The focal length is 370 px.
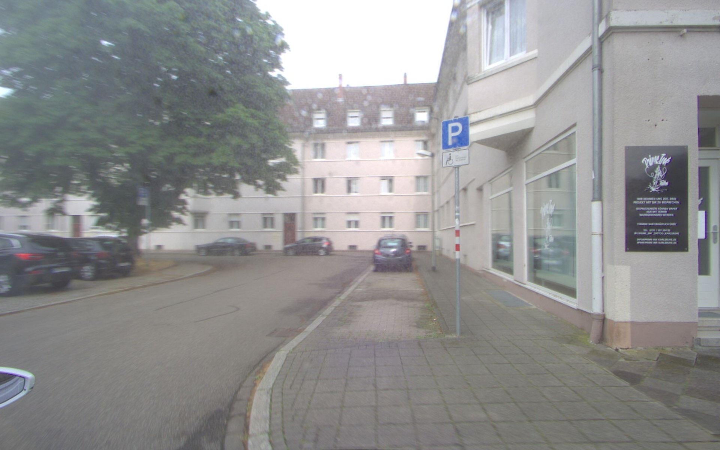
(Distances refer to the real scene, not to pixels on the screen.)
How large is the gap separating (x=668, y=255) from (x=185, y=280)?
1351 cm

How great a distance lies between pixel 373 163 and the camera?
32287mm

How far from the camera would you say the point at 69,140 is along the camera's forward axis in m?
13.6

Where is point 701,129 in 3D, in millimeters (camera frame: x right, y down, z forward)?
(4146, -1202, 4478)

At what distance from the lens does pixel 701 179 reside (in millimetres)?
4455

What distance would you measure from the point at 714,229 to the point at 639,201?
1894 mm

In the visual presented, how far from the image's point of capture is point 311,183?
33.0 m

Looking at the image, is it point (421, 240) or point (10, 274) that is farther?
point (421, 240)

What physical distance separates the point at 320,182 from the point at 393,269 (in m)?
17.9

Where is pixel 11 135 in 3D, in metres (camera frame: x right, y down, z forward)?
(-12.85, -3.43, 13.57)

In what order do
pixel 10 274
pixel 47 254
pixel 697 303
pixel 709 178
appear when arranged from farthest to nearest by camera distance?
1. pixel 47 254
2. pixel 10 274
3. pixel 709 178
4. pixel 697 303

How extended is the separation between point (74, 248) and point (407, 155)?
25381 millimetres

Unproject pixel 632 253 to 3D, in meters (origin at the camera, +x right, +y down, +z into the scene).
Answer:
(3.33, 0.26, 4.50)

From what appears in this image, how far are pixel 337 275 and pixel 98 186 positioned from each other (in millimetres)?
12468

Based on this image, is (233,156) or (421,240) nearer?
(233,156)

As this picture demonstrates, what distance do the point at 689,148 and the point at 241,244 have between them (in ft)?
93.1

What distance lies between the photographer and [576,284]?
19.8 ft

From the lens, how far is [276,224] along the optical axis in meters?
33.2

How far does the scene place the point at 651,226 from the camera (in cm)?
448

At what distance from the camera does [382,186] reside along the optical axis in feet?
107

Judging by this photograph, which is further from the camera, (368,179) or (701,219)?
(368,179)

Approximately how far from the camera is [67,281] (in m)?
11.2

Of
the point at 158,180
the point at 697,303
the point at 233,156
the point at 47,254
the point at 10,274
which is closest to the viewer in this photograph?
the point at 697,303
